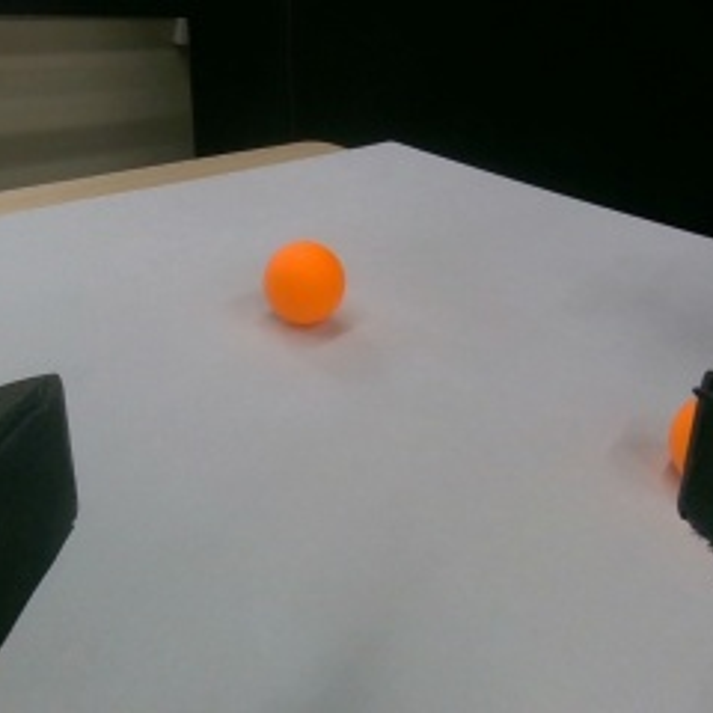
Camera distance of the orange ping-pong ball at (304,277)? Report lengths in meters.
Approximately 0.300 meters.
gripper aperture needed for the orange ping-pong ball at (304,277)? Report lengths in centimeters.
Approximately 3.7 centimeters.
